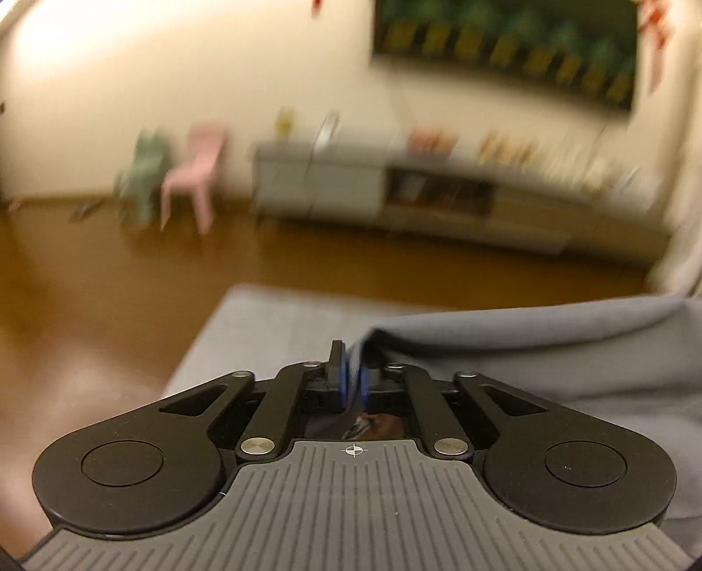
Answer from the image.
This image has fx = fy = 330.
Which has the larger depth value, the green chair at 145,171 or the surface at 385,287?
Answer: the green chair at 145,171
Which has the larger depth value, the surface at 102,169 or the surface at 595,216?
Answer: the surface at 102,169
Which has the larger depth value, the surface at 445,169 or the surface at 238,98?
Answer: the surface at 238,98
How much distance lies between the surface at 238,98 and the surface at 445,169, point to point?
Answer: 1.25 metres
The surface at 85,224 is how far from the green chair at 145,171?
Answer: 0.73 metres
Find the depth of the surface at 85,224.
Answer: 1.81 metres
